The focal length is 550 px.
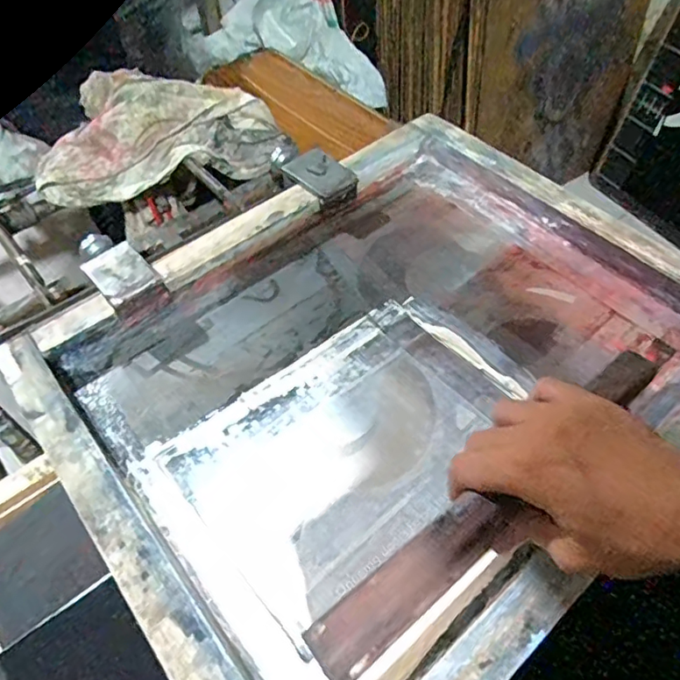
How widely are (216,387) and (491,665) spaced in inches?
12.22

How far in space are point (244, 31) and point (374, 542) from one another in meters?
1.372

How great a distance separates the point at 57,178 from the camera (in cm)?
66.6

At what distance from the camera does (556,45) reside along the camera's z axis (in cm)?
141.6

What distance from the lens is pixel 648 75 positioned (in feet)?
4.842

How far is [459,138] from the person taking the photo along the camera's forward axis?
0.666 meters

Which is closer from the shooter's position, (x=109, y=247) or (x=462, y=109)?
(x=109, y=247)

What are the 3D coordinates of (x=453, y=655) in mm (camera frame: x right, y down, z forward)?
(71, 197, 345)

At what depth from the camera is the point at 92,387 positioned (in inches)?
20.29

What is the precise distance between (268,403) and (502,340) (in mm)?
231

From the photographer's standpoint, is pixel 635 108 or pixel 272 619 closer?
pixel 272 619

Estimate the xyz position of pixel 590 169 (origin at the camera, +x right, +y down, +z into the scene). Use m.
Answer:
(0.777, -0.529, 1.720)

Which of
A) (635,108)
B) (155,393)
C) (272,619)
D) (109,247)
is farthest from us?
(635,108)

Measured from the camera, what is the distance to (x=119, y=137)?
2.221ft

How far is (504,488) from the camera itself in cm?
29.9

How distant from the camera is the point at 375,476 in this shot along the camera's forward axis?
453 mm

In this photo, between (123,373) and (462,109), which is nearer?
(123,373)

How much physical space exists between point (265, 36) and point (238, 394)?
111.8 centimetres

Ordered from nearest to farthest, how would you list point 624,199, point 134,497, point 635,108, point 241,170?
point 134,497
point 241,170
point 635,108
point 624,199

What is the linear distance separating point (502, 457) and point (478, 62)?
4.199ft

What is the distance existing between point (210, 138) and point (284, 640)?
583 mm

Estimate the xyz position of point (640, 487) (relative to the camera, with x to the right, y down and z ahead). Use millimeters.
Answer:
(145, 71, 267)

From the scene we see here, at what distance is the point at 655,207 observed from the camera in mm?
1737
